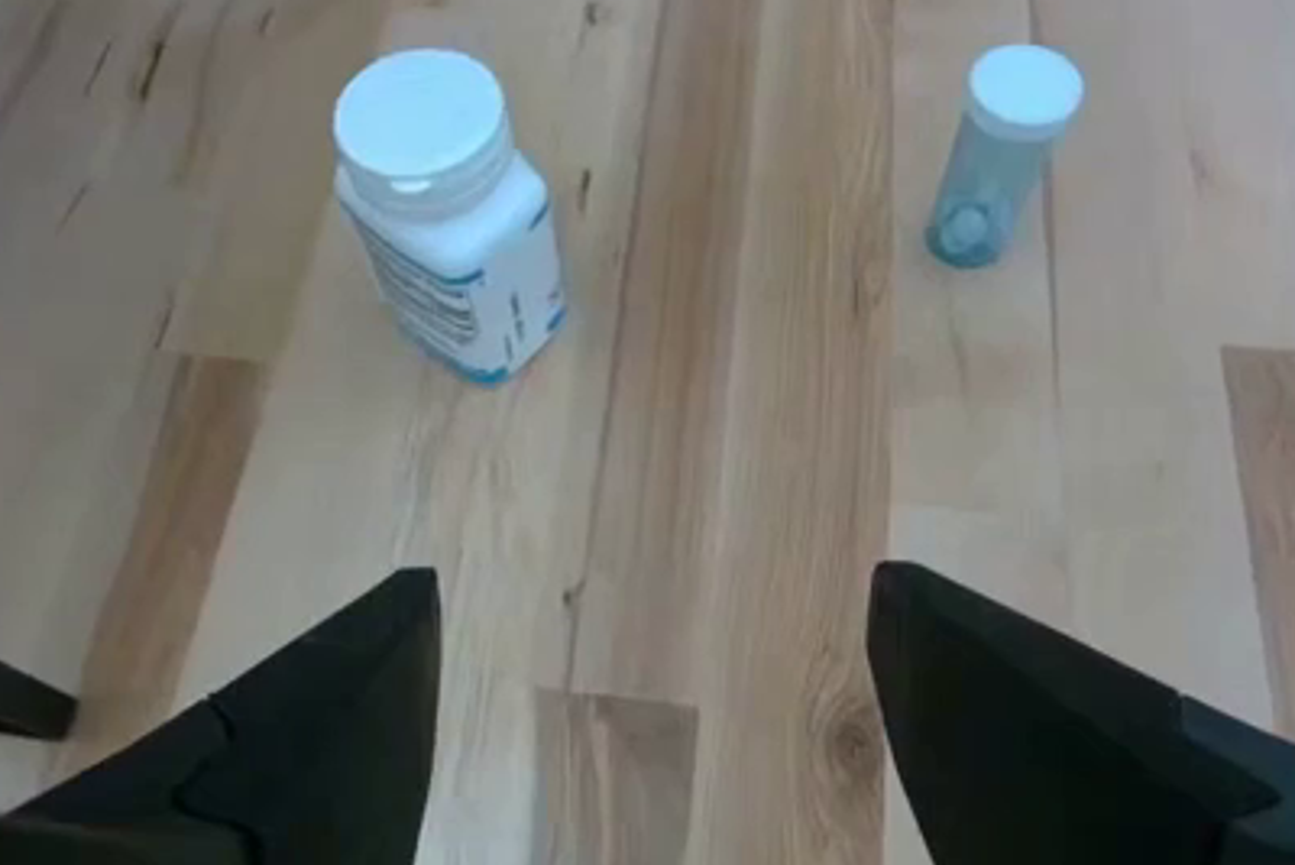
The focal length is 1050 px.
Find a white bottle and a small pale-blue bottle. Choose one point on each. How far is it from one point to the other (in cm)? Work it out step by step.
White bottle: pixel (441, 192), depth ≈ 23.3 cm
Small pale-blue bottle: pixel (1024, 85), depth ≈ 25.2 cm
Difference across the image ≈ 14.2 cm
Depth difference = 25.2 - 23.3 = 1.9 cm
Total distance = sqrt(difference across the image^2 + depth difference^2) = sqrt(14.2^2 + 1.9^2) = 14.3 cm
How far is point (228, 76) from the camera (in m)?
0.364
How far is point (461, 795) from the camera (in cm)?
24.7
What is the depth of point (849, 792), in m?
0.240
